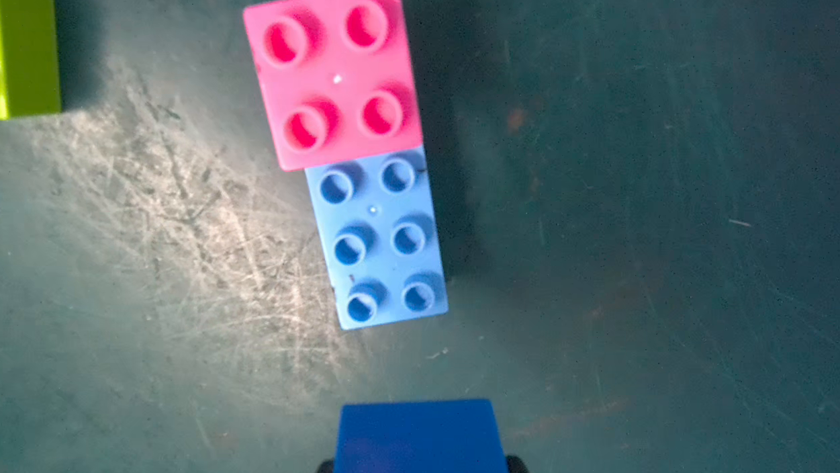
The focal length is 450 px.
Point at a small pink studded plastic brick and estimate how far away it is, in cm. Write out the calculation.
Location: (328, 40)
Edges: (261, 90), (410, 61)
Span in pixels = √((410 − 261)² + (90 − 61)²) = 152 px
True span ≈ 3.3 cm
Distance = focal length × true span ÷ span in pixels = 450 × 3.3 ÷ 152 = 9.8 cm
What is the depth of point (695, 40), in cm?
13.2
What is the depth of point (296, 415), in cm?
16.3
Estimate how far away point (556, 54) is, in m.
0.13
